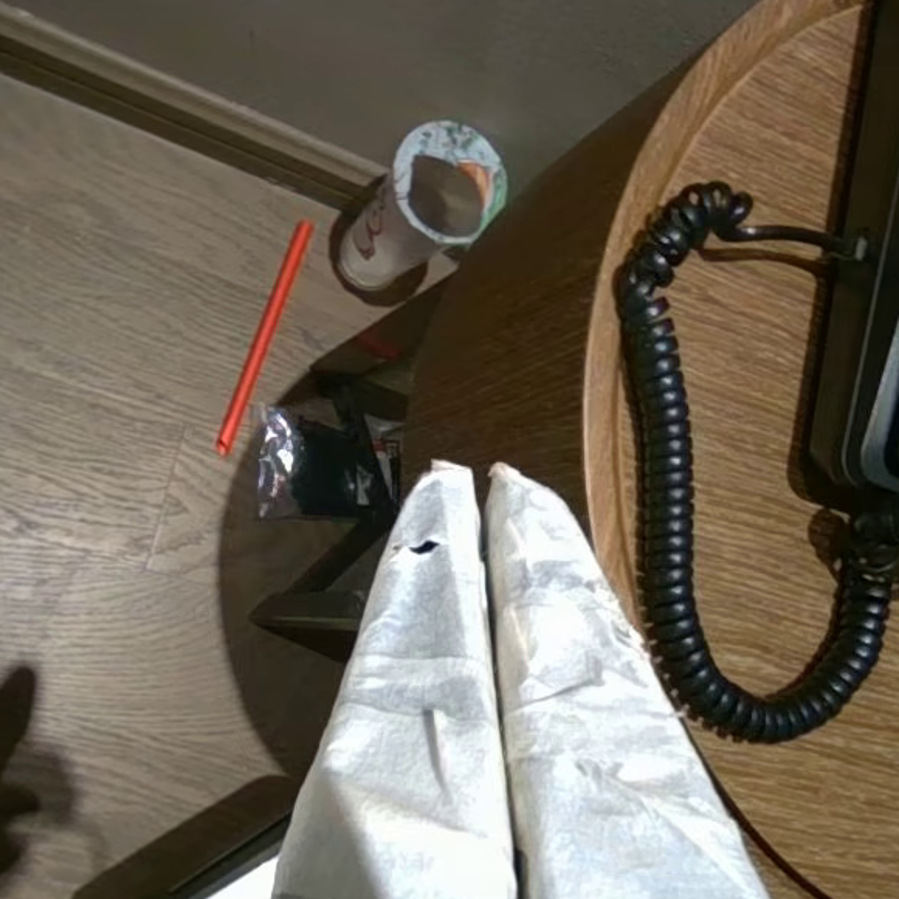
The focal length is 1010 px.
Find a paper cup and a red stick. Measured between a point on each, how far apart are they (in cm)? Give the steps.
Paper cup: at (439, 197), depth: about 79.6 cm
Red stick: at (301, 231), depth: about 93.9 cm
Difference in the image plane: about 12.3 cm
Depth difference = 93.9 - 79.6 = 14.3 cm
Distance = sqrt(difference in the image plane^2 + depth difference^2) = sqrt(12.3^2 + 14.3^2) = 18.9 cm
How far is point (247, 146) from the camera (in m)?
0.884
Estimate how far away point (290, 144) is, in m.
0.869
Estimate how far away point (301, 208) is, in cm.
94.0
